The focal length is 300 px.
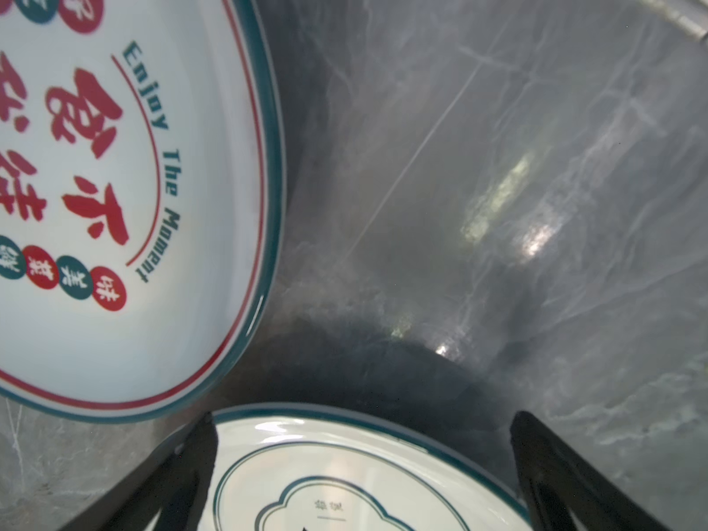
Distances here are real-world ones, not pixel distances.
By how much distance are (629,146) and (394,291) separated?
0.081 m

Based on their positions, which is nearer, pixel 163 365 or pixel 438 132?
pixel 438 132

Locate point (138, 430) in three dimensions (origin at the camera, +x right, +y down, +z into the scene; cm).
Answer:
(-11.7, 8.4, 16.9)

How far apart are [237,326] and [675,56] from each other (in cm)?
14.8

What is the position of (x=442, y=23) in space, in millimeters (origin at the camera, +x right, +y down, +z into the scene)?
(25, -63, 81)

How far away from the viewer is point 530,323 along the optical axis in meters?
0.104

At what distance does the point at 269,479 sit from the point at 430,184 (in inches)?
5.49

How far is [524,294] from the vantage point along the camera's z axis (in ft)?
0.333

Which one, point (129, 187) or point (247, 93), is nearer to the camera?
point (247, 93)

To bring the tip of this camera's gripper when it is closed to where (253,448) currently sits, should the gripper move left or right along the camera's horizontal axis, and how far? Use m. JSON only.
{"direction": "left", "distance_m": 0.044}

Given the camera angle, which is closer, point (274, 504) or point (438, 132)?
point (438, 132)

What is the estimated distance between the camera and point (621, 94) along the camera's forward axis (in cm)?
8.0

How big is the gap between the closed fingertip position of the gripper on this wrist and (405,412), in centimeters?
3.8

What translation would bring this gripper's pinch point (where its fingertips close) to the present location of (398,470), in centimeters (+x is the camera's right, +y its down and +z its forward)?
(1.3, 2.4, 1.8)

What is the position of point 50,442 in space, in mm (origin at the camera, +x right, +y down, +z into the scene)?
(-183, 100, 189)

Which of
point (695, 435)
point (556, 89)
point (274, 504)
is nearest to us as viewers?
point (556, 89)

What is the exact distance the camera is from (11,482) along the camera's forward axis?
0.214 metres

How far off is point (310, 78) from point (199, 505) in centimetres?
12.2

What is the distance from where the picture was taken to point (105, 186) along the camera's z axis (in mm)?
120

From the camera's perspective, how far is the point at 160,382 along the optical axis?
125 millimetres

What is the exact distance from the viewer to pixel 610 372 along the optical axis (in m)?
0.104

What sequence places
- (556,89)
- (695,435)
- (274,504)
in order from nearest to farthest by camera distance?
(556,89), (695,435), (274,504)

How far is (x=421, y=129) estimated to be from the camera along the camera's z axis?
0.091m

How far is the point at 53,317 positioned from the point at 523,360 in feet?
0.661

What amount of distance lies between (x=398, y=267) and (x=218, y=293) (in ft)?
0.215

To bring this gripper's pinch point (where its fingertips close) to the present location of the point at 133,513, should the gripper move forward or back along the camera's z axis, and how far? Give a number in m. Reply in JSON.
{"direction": "back", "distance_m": 0.033}

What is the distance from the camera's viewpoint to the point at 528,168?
0.089m
